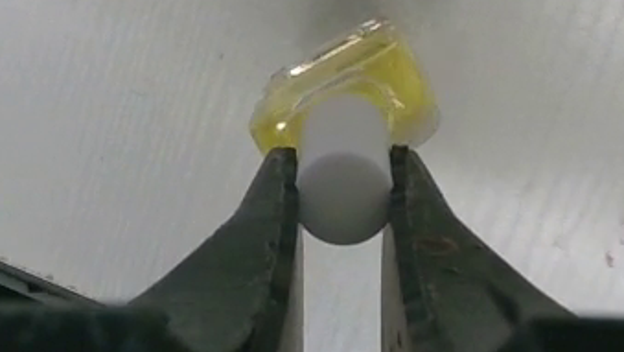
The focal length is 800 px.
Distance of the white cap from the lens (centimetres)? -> About 12.5 cm
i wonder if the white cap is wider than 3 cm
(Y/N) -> N
